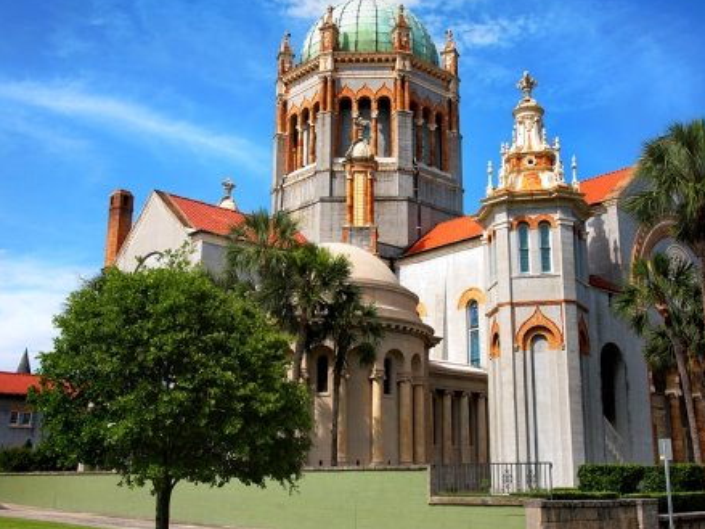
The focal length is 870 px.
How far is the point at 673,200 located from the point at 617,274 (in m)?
11.9

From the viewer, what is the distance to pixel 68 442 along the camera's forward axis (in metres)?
19.5

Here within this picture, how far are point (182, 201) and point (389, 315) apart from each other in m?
14.5

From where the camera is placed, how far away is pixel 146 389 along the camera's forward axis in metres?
19.0

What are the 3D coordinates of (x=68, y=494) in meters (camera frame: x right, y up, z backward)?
(-12.23, -9.90, -38.51)

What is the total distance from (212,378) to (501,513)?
25.8ft

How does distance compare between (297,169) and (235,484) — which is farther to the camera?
(297,169)

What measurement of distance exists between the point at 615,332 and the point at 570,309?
5631 mm

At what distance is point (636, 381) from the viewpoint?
41.1m

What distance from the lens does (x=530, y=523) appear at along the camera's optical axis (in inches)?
798

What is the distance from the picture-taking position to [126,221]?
5406 centimetres

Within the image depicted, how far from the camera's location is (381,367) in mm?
38199

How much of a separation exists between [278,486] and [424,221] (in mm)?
30987

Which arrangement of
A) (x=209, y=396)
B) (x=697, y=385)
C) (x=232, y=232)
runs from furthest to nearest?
(x=697, y=385), (x=232, y=232), (x=209, y=396)

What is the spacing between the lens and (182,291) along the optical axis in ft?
66.1

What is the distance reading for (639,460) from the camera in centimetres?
4021

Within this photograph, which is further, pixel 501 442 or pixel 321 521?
pixel 501 442

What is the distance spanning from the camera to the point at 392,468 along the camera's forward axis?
2466cm

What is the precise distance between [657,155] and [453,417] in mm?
17517

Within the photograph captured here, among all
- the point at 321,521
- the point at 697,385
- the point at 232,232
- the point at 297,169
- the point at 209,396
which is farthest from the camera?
the point at 297,169

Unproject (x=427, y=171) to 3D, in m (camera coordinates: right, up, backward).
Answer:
(5.05, 6.24, -58.25)

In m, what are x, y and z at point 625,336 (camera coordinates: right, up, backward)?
(12.93, -3.43, -40.77)

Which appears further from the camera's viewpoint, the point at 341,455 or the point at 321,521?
the point at 341,455
